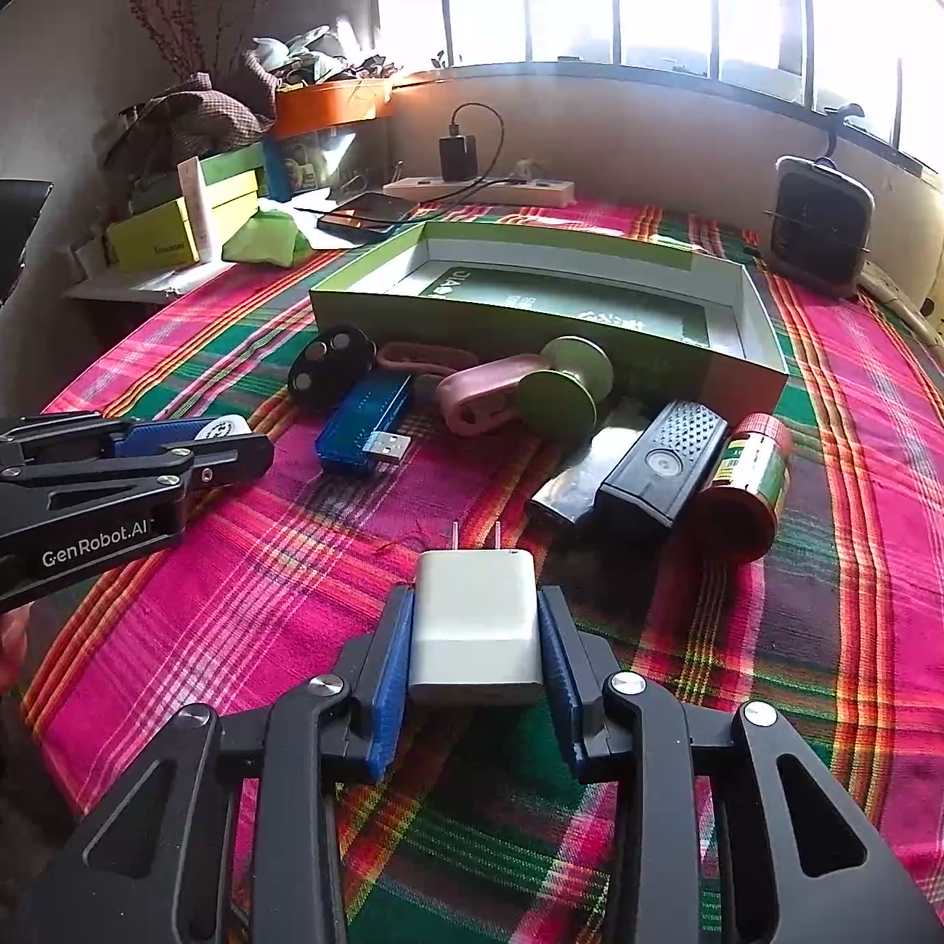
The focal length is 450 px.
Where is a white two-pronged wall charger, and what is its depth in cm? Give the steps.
Location: (474, 629)
Edge pixels: (413, 614), (536, 614)
Apparent size = 536 - 413 = 123 px
Real size ≈ 3.1 cm
Distance = focal length · real size / apparent size = 450 · 3.1 / 123 = 11.3 cm
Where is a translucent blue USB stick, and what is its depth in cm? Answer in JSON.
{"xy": [365, 429], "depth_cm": 16.7}
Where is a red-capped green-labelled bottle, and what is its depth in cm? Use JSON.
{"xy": [746, 483], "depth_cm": 11.7}
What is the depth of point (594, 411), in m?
0.157
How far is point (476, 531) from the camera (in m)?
0.149
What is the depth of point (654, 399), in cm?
18.6
